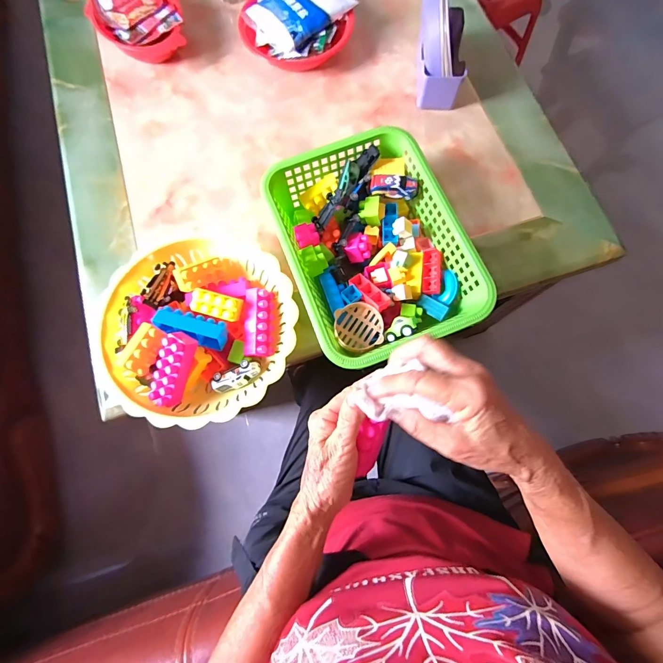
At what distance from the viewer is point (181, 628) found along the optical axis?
0.523 m

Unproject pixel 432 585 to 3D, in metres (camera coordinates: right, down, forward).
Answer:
(0.077, 0.194, 0.272)

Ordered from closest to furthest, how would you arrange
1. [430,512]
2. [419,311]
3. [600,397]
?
[430,512] → [419,311] → [600,397]

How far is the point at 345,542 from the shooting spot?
0.371 meters

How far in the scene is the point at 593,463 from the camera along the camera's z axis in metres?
0.722

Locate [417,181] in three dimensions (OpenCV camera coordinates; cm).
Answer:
(11.6, -20.2, 48.1)

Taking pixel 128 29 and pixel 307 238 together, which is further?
pixel 128 29

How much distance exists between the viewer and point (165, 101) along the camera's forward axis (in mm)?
617

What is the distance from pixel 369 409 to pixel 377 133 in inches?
15.53

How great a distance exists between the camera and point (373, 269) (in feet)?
1.604

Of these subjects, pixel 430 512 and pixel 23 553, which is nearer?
pixel 430 512

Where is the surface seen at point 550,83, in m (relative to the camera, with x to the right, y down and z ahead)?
(0.978, -1.108, 1.591)

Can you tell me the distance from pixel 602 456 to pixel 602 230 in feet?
1.593

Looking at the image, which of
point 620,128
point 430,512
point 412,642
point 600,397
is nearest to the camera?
point 412,642

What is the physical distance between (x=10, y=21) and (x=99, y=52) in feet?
3.198

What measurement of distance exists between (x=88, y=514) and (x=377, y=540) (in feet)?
3.394

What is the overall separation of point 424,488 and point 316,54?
699 mm

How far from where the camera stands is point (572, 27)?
1412mm

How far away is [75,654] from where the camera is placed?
0.523 metres

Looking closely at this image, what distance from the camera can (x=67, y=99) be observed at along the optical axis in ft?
2.026

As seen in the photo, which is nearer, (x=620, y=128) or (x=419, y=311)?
(x=419, y=311)

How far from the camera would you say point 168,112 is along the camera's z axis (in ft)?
1.997

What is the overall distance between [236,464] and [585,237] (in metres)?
0.864
